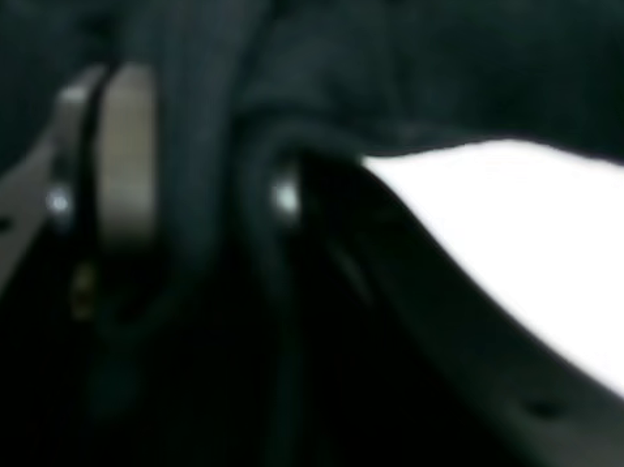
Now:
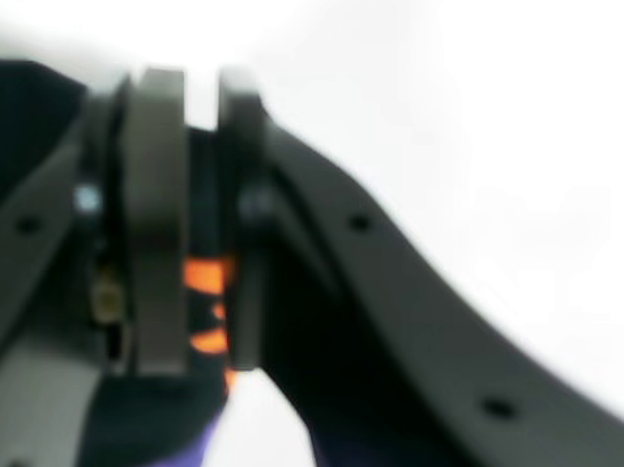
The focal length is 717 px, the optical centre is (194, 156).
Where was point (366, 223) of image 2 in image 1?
on the gripper
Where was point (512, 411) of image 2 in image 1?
on the gripper
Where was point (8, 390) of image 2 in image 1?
on the gripper
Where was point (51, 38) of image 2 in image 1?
out of view
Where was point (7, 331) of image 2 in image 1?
on the gripper
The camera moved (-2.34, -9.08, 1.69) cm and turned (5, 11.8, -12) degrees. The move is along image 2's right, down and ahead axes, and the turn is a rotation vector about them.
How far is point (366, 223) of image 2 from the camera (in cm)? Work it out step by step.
Match in image 1: it moves with the camera, so can't triangulate
Depth by eye ≈ 8.4 cm
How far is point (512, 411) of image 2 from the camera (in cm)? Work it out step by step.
Match in image 1: it moves with the camera, so can't triangulate
Depth by eye ≈ 5.8 cm
